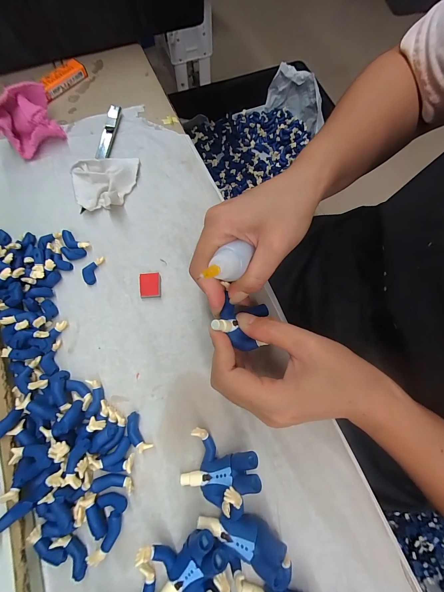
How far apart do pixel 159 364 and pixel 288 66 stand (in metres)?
0.675

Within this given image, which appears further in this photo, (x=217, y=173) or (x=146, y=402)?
(x=217, y=173)

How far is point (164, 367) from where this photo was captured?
0.216 metres

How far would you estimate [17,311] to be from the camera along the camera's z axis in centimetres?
21.7

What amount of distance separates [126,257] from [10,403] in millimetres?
146

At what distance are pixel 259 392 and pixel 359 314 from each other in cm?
16.9

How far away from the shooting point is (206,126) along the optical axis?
595mm

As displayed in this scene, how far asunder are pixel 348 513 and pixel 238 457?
0.299 ft

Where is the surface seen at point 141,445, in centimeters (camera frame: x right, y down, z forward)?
(-6.0, 11.1, 19.1)

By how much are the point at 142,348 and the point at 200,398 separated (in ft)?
0.212

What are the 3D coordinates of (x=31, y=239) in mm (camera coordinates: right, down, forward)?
(-182, -54, 246)

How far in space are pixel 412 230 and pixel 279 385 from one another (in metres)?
0.155

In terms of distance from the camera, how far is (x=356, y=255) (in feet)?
0.901

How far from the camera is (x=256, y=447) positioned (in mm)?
198

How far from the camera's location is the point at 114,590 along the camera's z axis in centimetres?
17.1

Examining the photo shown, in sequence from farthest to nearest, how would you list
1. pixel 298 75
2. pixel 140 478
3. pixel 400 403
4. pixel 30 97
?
1. pixel 298 75
2. pixel 30 97
3. pixel 140 478
4. pixel 400 403

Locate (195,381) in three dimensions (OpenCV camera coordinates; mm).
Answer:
(-22, 71, 213)

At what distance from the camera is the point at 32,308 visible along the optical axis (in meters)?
0.219

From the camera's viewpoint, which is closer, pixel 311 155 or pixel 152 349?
pixel 311 155

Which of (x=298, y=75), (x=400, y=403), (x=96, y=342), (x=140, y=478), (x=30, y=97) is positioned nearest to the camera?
(x=400, y=403)

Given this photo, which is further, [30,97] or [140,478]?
[30,97]

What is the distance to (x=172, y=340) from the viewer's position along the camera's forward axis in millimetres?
223

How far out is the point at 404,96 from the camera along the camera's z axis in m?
0.219
